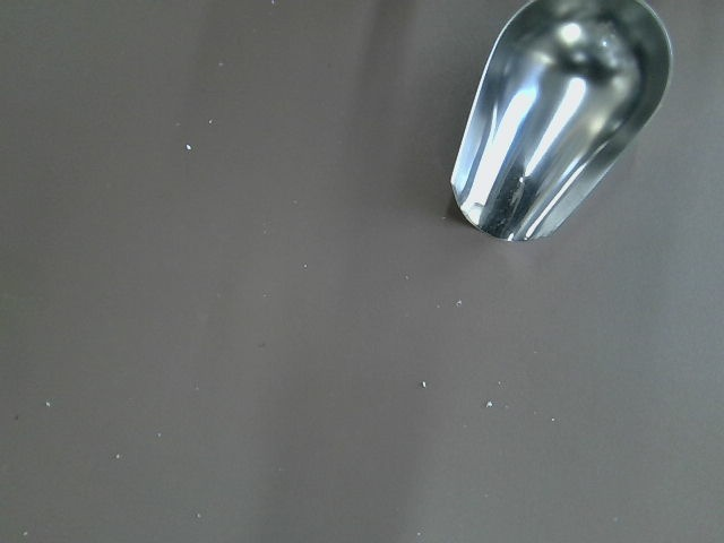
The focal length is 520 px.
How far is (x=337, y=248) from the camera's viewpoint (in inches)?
13.29

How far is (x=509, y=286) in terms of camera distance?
0.319m

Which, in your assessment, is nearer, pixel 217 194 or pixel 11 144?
pixel 217 194

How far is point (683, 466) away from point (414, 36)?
0.309 metres

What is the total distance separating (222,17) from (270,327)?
0.223 metres

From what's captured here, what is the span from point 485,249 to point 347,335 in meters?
0.101

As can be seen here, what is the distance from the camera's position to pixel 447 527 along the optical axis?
1.006 feet

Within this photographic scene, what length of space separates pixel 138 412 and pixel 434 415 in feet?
0.630

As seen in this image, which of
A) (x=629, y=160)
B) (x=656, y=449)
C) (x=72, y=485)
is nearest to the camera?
(x=656, y=449)

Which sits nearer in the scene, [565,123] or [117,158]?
[565,123]

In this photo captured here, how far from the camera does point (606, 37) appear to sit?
0.300m

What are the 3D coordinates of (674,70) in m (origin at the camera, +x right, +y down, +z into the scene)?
(0.192, -0.123, 0.322)

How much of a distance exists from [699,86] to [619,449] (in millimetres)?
224

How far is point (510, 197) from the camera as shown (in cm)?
31.1

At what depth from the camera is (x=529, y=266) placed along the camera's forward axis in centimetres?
31.9

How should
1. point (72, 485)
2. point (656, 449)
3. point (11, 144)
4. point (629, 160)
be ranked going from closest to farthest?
point (656, 449) → point (629, 160) → point (72, 485) → point (11, 144)

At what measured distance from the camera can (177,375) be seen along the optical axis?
342 millimetres

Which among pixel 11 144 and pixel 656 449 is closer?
pixel 656 449

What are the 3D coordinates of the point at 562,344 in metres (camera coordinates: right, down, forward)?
(0.118, 0.044, 0.311)

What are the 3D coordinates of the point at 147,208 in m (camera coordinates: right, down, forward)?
(-0.148, -0.042, 0.360)

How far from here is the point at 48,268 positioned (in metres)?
0.365

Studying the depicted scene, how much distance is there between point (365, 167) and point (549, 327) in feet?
0.498

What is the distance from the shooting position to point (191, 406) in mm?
338
